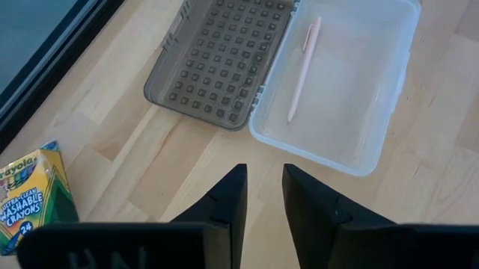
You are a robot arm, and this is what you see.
For someone standing behind the camera and looking the same way, is the green-yellow crayon box near 37,205 to their left or right?
left
Quick one, camera's view: which side of the pale pencil near 313,33 is farther from the gripper, left or right?
right
